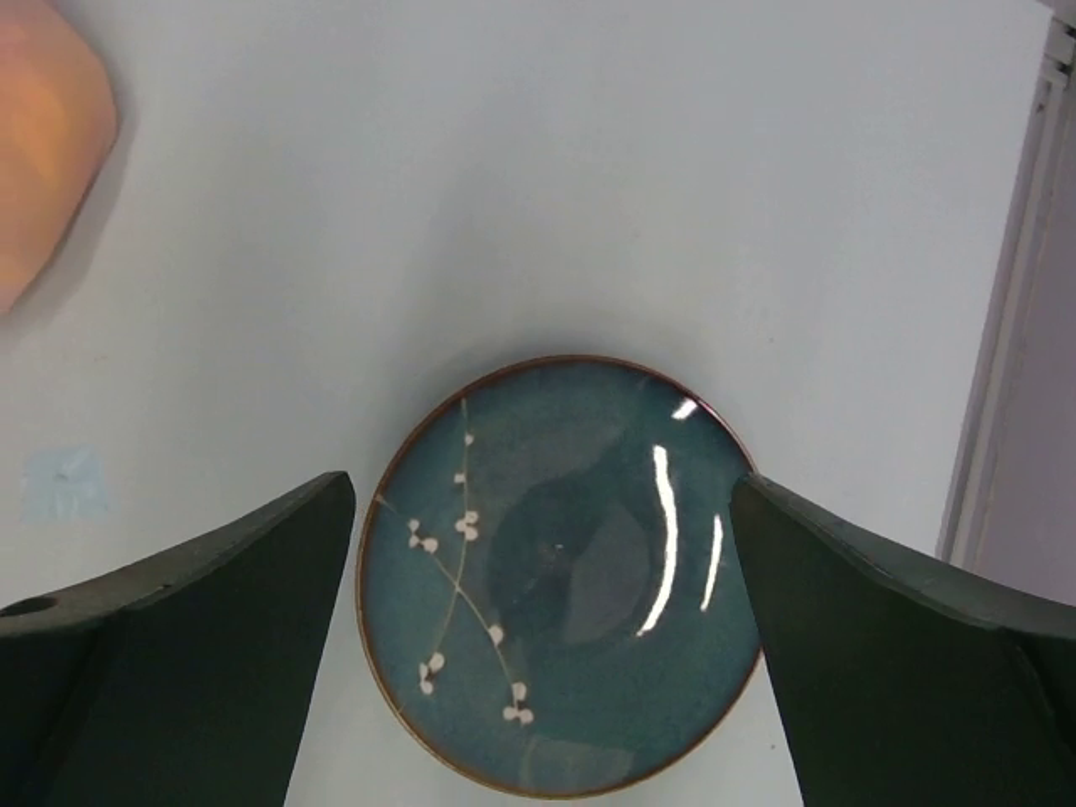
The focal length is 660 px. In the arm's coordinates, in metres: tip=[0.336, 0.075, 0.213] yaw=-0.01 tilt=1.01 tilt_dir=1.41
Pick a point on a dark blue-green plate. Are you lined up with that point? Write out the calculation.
Dark blue-green plate: at (572, 673)
Going straight down, the gripper lands at: (463, 479)
Gap right in the image ≈ 0.056 m
Gap up in the image ≈ -0.097 m
Image right, in the arm's axes = (cos(yaw), sin(yaw)) = (cos(-0.01), sin(-0.01)) = (1.000, -0.010)
Image up, in the arm's axes = (-sin(yaw), cos(yaw)) = (0.010, 1.000)
Move = gap right × image right + gap up × image up = 0.056 × (1.000, -0.010) + (-0.097) × (0.010, 1.000) = (0.055, -0.098) m
Target = tip + move = (0.336, 0.075) + (0.055, -0.098) = (0.391, -0.023) m
Distance to move = √(0.055² + (-0.098)²) = 0.112 m
Lined up (within 0.02 m)? 0.112 ≥ 0.02, so no
